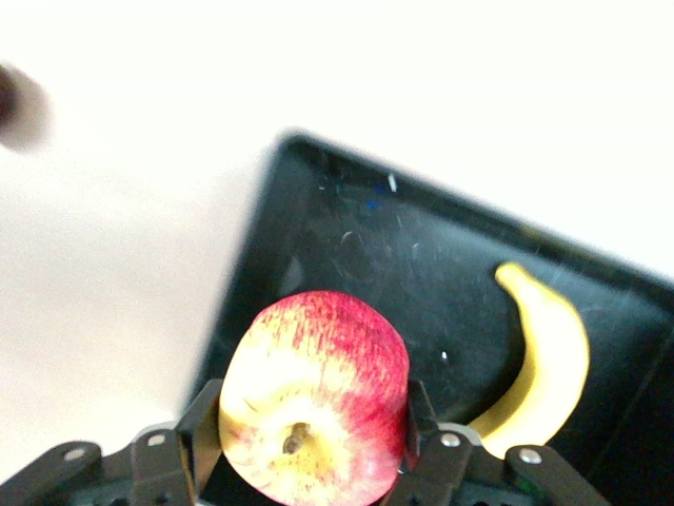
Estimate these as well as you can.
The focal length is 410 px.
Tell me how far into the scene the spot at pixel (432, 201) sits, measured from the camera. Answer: About 31.2 cm.
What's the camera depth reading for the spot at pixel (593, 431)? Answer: Roughly 32.9 cm from the viewpoint.
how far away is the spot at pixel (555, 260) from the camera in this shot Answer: About 31.0 cm from the camera.
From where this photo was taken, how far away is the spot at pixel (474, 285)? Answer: About 31.9 cm.
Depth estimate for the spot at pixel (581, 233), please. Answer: The depth is 30.6 cm.
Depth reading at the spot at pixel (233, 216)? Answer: Looks like 33.2 cm.
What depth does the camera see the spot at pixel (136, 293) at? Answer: Looks like 35.2 cm.
